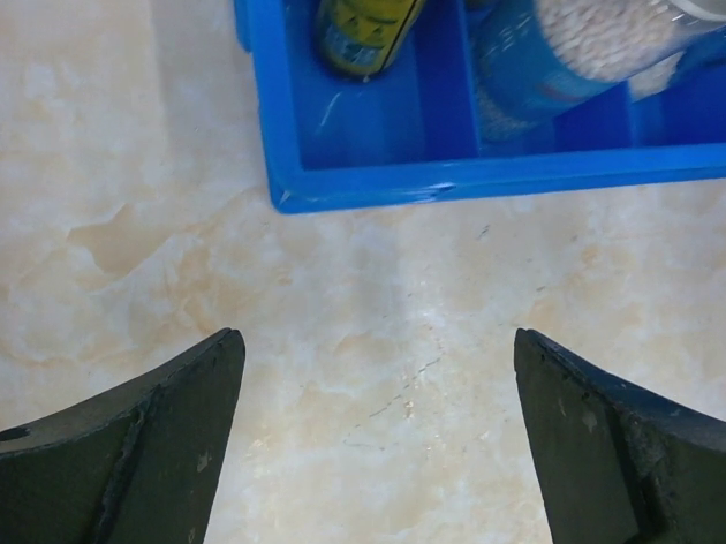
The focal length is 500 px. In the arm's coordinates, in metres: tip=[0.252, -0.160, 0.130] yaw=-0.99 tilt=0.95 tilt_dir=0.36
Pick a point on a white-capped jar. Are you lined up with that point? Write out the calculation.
White-capped jar: at (560, 48)
Going straight down, the gripper lands at: (314, 324)
Gap right in the image ≈ 0.074 m
Gap up in the image ≈ 0.106 m
Image right, in the arm's axes = (cos(yaw), sin(yaw)) = (cos(-0.99), sin(-0.99)) = (0.549, -0.836)
Image up, in the arm's axes = (-sin(yaw), cos(yaw)) = (0.836, 0.549)
Move = gap right × image right + gap up × image up = 0.074 × (0.549, -0.836) + 0.106 × (0.836, 0.549) = (0.129, -0.004) m
Target = tip + move = (0.252, -0.160) + (0.129, -0.004) = (0.381, -0.164) m
Length of the move = √(0.129² + (-0.004)²) = 0.129 m
Lined up (within 0.02 m)? 0.129 ≥ 0.02, so no
